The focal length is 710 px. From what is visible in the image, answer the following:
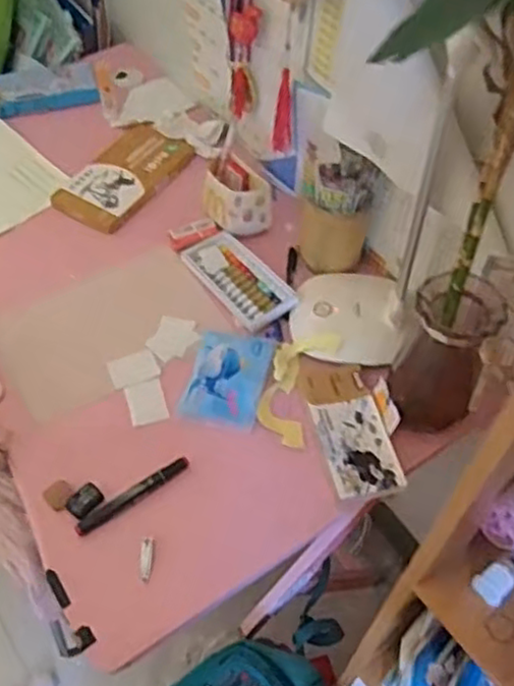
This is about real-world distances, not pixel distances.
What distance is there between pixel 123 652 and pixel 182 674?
0.459 meters

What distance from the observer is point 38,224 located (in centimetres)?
106.9

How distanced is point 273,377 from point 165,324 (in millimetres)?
172

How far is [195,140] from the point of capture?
1194mm

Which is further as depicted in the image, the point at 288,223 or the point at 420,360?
the point at 288,223

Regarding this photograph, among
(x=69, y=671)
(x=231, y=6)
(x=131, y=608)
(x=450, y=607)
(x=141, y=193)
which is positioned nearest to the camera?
(x=450, y=607)

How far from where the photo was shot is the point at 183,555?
30.71 inches

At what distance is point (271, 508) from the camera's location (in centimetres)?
80.6

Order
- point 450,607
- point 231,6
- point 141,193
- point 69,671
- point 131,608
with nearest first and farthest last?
point 450,607
point 131,608
point 231,6
point 141,193
point 69,671

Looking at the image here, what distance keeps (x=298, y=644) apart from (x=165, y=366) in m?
0.535

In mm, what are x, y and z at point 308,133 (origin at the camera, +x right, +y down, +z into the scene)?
(73, -296, 1019)

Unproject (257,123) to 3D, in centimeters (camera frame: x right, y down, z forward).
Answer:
(-0.1, -34.3, 112.4)

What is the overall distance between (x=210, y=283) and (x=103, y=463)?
30.2 centimetres

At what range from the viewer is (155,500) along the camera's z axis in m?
0.815

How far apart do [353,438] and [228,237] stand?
367mm

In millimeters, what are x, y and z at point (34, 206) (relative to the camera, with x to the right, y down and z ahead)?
(-343, -210, 1084)

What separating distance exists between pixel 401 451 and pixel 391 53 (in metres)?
0.460

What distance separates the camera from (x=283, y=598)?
1.086m

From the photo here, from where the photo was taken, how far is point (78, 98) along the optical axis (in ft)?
3.991

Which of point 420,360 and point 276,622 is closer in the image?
point 420,360

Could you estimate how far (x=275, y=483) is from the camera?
82.0 centimetres

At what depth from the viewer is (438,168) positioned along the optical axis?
29.74 inches

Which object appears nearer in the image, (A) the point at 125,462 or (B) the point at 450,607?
(B) the point at 450,607
